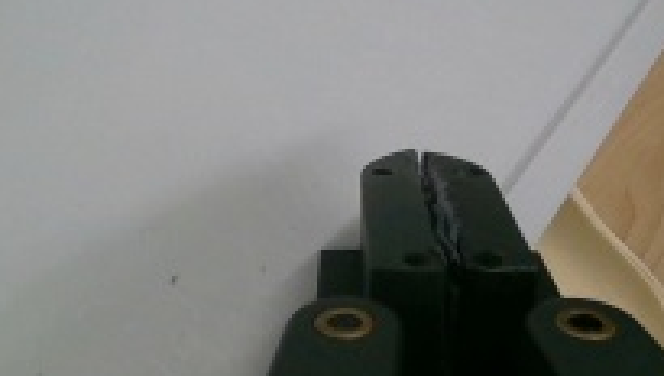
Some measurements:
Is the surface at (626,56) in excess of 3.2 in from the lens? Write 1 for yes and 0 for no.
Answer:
1
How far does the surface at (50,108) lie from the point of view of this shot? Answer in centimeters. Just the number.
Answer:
10.2
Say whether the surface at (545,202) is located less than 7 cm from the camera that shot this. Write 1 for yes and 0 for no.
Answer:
0
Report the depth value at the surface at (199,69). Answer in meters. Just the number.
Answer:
0.114
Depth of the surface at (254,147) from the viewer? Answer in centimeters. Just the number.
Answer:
11.2
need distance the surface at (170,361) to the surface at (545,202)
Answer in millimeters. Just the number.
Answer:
71
